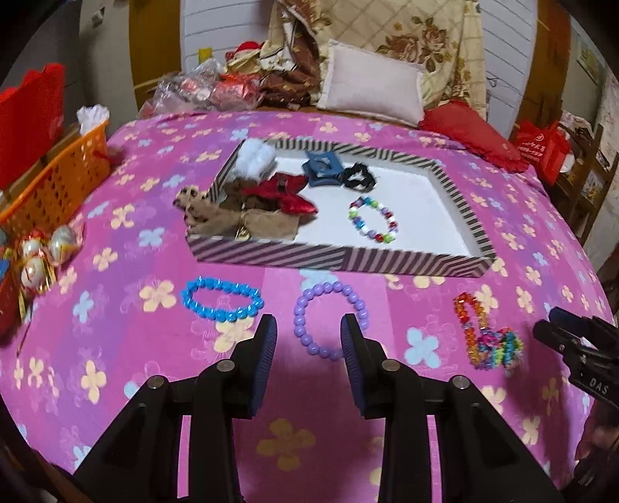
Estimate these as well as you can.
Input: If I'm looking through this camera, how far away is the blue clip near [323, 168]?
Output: 30.8 cm
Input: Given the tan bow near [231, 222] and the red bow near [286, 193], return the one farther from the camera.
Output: the red bow
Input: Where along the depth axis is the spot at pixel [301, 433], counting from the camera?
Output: 13.5 cm
